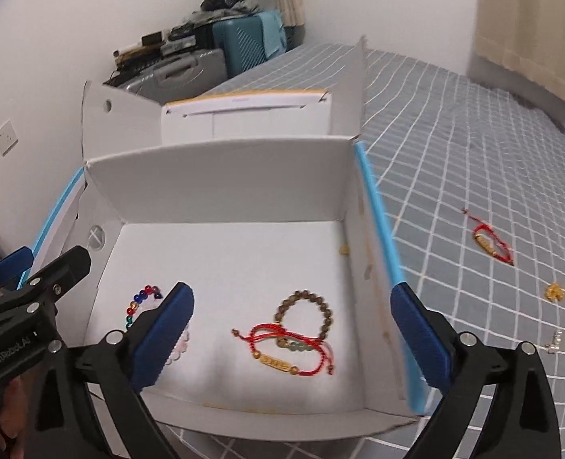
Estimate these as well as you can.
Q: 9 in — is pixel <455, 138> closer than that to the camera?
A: No
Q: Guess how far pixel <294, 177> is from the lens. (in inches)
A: The distance between the lens and pixel <294, 177> is 9.9 in.
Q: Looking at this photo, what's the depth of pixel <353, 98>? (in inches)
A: The distance from the camera to pixel <353, 98> comes out to 9.4 in.
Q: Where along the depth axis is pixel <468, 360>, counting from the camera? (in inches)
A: The camera sees pixel <468, 360> at a depth of 2.0 in.
